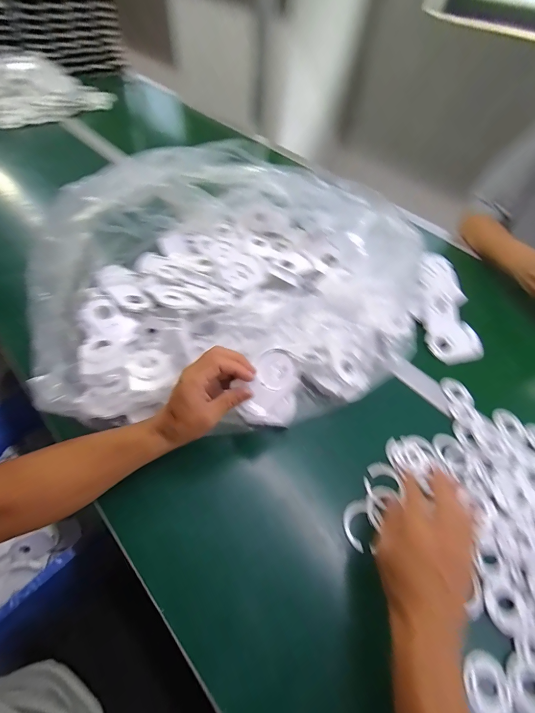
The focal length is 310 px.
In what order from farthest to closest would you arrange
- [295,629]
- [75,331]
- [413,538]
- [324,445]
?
[75,331]
[324,445]
[295,629]
[413,538]

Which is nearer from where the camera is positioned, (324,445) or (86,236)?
(324,445)

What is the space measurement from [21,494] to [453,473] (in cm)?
51.8

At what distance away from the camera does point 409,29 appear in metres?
1.386

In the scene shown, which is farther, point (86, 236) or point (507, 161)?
point (507, 161)

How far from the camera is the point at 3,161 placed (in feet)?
3.034

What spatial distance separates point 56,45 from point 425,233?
1677 millimetres

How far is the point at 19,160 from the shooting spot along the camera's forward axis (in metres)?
0.956

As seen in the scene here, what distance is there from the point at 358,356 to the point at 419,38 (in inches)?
69.50

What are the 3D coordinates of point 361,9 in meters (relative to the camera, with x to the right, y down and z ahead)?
(0.415, -1.539, 1.386)

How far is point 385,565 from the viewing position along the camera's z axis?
1.017 ft

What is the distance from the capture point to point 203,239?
0.635 metres

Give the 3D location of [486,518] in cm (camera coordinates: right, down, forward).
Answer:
(26.5, 19.6, 37.9)

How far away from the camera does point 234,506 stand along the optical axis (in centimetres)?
42.8

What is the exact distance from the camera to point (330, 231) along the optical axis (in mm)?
548

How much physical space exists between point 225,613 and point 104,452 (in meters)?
0.236

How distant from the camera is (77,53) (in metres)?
1.338

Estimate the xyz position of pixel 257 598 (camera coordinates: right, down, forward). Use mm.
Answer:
(-11, 287, 372)

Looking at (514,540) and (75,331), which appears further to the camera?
(75,331)

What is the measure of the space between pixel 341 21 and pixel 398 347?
1779 mm

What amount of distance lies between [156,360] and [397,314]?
0.375 metres

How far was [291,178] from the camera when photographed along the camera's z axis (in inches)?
22.36

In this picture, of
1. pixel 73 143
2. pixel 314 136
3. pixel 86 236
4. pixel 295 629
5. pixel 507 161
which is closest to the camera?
pixel 295 629
